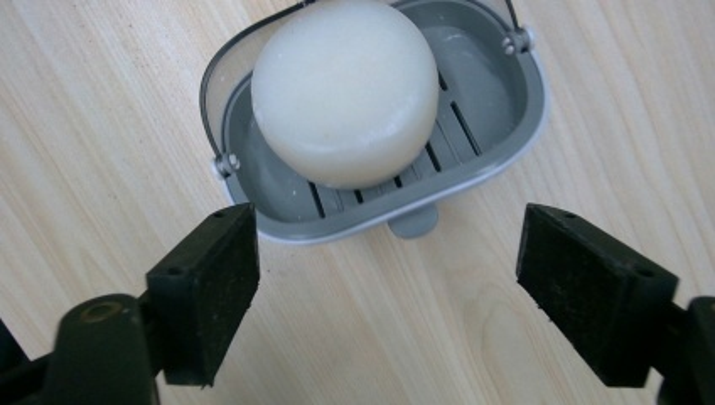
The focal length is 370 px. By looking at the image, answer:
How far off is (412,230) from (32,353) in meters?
0.23

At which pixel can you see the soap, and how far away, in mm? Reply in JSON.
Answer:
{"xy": [344, 88], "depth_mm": 133}

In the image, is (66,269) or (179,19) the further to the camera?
(66,269)

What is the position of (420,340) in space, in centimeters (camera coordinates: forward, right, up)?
(21.0, 3.7, -7.9)

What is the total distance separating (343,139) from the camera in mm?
135

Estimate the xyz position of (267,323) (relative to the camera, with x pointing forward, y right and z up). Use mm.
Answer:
(210, -51, -69)

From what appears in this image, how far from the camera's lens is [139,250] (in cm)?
20.4

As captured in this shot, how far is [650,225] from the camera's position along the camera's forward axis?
7.77 inches

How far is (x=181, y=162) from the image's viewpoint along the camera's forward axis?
195mm

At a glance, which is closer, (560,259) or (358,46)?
(560,259)

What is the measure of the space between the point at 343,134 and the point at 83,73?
153 millimetres

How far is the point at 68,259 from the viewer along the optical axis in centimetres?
20.5

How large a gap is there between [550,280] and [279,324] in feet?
0.53

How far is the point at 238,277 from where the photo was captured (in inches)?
3.19

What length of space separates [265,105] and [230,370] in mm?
161

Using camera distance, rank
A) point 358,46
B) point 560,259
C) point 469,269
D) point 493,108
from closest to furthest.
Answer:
point 560,259, point 358,46, point 493,108, point 469,269

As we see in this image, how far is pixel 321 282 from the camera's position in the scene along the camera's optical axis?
0.673 ft

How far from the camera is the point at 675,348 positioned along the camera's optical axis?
0.201 ft

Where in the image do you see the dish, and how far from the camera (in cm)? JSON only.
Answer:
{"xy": [493, 156], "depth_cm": 14.9}
